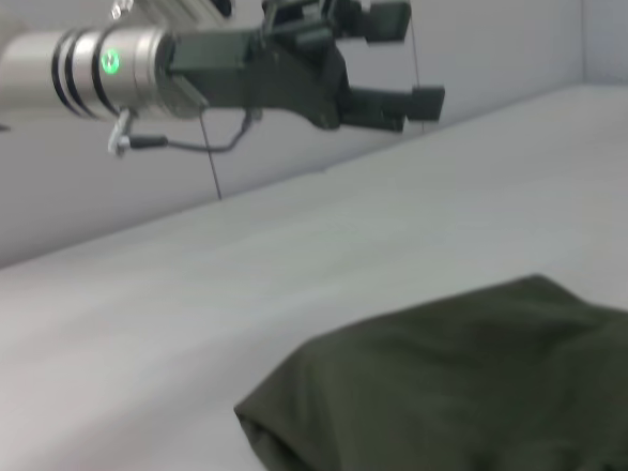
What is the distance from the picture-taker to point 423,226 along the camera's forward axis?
67.8cm

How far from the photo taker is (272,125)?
0.971 m

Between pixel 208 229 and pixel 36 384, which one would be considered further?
pixel 208 229

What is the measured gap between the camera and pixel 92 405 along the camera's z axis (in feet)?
1.519

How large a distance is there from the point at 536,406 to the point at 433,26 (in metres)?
0.835

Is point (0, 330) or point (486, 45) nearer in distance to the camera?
point (0, 330)

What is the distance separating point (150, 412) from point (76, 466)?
5.6 centimetres

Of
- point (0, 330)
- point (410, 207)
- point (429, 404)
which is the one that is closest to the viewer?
point (429, 404)

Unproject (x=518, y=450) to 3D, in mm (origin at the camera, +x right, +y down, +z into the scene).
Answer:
(105, 110, 333)

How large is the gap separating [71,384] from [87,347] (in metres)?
0.061

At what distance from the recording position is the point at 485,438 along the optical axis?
1.134 ft

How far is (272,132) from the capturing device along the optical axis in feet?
3.196

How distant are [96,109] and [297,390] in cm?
22.2

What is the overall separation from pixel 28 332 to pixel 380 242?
34.5 cm

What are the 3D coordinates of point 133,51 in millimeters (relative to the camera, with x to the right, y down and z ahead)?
(-109, -111, 397)

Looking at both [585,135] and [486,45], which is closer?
[585,135]

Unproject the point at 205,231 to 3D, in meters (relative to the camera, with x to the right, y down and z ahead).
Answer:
(-0.134, -0.005, 0.805)

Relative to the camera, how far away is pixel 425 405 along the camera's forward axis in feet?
1.255

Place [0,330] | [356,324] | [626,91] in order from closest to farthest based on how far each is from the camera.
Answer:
[356,324]
[0,330]
[626,91]

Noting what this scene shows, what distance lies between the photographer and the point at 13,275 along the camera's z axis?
778 millimetres

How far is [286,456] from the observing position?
1.189 feet

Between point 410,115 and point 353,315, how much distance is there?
0.183 metres

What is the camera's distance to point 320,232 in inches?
28.40
